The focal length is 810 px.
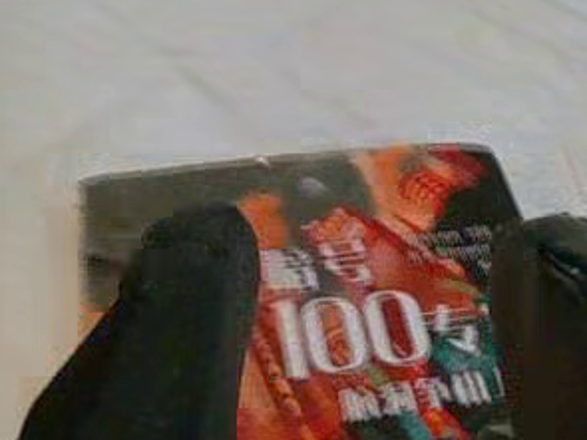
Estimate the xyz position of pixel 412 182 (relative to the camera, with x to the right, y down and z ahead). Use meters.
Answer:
(0.040, -0.012, 0.268)

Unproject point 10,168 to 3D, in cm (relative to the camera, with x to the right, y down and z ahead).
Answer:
(-9.5, -1.7, 27.7)

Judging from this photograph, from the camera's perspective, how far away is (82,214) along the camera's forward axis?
10.08 inches

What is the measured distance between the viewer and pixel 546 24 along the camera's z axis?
37.4 cm

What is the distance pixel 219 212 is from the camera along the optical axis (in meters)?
0.092

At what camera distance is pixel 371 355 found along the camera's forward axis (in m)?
0.231

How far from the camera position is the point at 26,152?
281 mm

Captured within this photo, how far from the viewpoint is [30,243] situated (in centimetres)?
25.7

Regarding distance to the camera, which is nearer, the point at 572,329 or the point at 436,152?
the point at 572,329

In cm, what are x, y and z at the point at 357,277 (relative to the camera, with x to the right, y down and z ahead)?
(1.9, 1.8, 24.5)

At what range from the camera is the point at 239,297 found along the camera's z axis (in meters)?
0.086

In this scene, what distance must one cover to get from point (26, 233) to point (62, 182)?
0.024 metres

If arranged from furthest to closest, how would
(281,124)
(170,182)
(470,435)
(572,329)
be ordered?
(281,124) > (170,182) > (470,435) > (572,329)

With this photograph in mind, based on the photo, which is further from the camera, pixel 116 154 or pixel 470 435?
pixel 116 154

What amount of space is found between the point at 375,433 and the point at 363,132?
13.0 cm

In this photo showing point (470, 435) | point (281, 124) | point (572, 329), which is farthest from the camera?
point (281, 124)

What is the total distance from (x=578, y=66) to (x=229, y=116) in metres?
0.161

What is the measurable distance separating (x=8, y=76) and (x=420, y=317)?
178 millimetres

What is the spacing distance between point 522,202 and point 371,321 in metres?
0.094

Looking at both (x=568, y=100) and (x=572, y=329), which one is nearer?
(x=572, y=329)

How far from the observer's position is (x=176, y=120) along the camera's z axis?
301 millimetres

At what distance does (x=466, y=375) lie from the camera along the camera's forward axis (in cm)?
22.9

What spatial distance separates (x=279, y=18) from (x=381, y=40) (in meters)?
0.045
